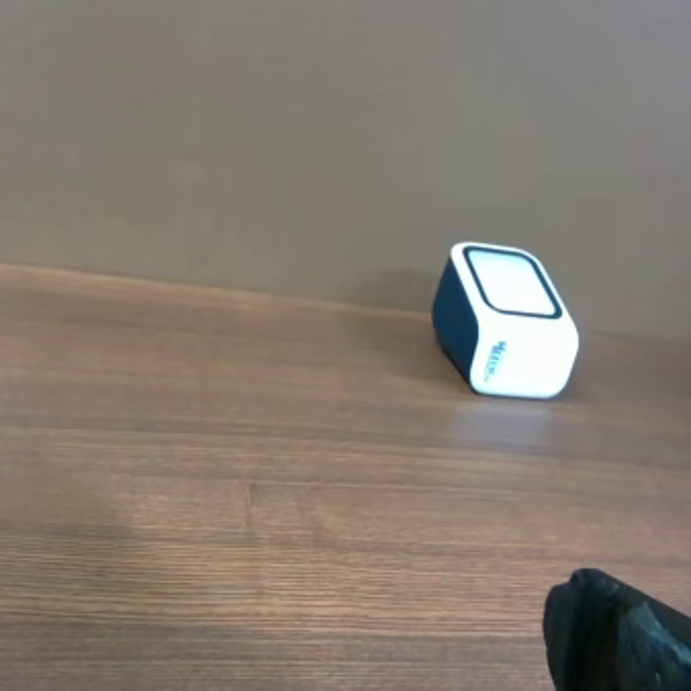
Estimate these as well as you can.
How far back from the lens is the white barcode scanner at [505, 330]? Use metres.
0.515 metres
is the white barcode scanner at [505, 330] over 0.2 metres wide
no
